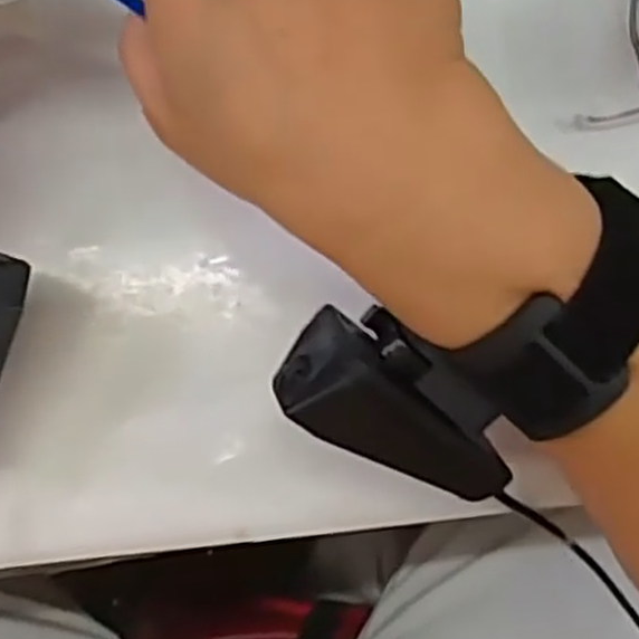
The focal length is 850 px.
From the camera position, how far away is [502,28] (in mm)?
318

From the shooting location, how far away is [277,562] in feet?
2.393

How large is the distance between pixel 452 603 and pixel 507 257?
0.309 meters

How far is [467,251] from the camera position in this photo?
0.193 meters

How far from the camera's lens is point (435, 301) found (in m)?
0.202

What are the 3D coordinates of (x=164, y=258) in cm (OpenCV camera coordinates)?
(-5.5, -2.3, 30.9)

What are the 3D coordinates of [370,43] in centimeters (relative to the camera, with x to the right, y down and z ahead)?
(1.1, -6.2, 18.5)

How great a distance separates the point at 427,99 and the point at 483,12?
15.6 centimetres

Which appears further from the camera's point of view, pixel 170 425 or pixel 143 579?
pixel 143 579

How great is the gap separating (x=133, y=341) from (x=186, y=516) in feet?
0.202

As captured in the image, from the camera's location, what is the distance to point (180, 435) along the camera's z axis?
306 millimetres

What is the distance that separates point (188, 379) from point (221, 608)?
1.507 ft

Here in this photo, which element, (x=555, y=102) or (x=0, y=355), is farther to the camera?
(x=555, y=102)

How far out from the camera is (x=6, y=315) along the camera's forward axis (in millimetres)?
265

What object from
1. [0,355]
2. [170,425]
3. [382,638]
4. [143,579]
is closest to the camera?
[0,355]

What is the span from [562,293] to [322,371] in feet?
0.220

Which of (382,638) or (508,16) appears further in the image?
(382,638)

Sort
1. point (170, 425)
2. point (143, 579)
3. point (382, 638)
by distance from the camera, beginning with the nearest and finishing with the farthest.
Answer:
point (170, 425) → point (382, 638) → point (143, 579)

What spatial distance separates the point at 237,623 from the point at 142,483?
44.5cm

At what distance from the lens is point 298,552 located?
2.398 ft

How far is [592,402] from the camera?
0.209 m

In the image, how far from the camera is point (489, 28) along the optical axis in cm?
31.9

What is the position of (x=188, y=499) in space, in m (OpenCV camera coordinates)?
(-0.044, 0.059, 0.303)
